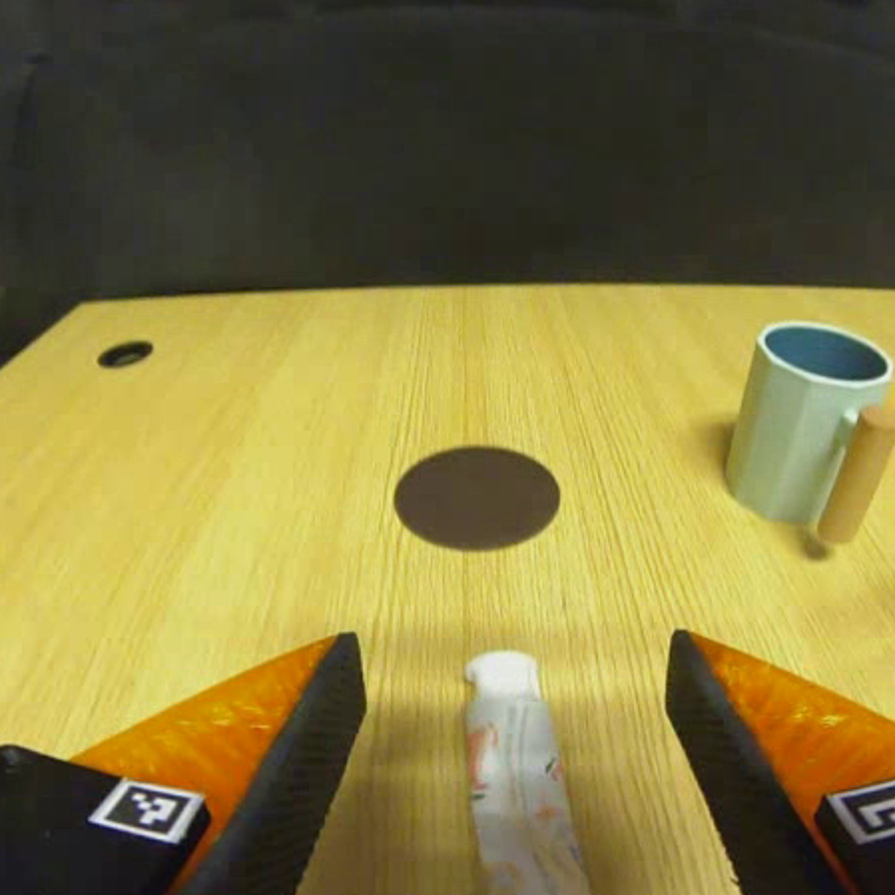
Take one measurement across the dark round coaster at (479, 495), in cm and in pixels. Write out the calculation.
Physical span ≈ 9.9 cm
Opposite edges: (393, 498), (559, 498)
Span in pixels = 559 - 393 = 166 px
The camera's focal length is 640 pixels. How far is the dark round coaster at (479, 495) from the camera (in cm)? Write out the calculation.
Depth = focal length × physical span / span in pixels = 640 × 9.9 / 166 = 38.2 cm
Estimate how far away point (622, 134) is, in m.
0.600
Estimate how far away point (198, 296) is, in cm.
69.1
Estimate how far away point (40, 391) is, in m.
0.474
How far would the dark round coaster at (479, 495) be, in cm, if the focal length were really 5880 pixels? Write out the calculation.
Depth = focal length × physical span / span in pixels = 5880 × 9.9 / 166 = 350.7 cm
